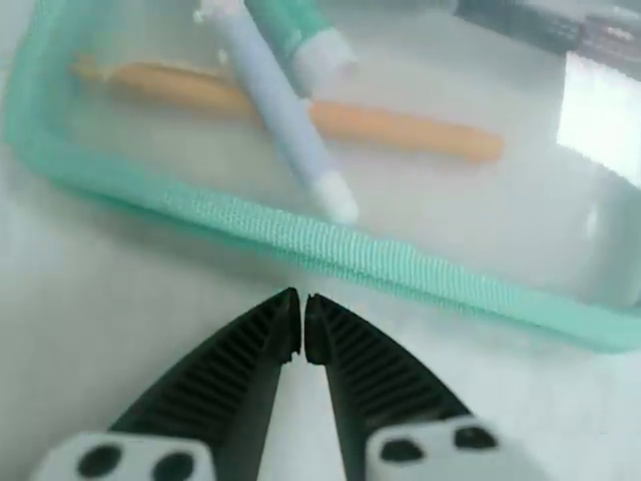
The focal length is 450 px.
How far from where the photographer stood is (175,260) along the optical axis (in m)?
0.157

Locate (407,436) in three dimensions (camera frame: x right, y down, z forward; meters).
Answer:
(0.013, 0.033, 0.076)

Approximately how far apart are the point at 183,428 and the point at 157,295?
0.081 meters

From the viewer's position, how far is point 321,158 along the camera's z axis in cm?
14.8

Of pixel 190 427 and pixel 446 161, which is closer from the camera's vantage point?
pixel 190 427

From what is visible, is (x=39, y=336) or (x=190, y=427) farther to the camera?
(x=39, y=336)

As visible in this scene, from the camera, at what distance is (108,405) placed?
0.489ft

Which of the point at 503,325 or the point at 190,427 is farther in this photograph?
the point at 503,325

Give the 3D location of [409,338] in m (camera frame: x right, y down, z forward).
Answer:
(0.027, 0.035, 0.162)

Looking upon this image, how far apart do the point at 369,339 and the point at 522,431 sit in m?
0.087

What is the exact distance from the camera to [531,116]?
6.93 inches

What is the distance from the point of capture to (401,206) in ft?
0.549

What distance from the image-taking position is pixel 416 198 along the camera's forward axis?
0.168 m

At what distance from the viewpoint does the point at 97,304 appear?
0.502 feet

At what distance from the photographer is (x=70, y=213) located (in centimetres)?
15.6

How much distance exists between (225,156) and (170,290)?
1.99 inches

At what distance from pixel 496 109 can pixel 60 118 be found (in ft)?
0.505

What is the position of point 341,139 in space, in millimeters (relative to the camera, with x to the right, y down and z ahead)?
(3, -38, 168)

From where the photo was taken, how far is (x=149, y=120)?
15.9cm

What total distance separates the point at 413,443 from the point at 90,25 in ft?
0.529

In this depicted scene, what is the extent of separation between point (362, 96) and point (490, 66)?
0.053 m
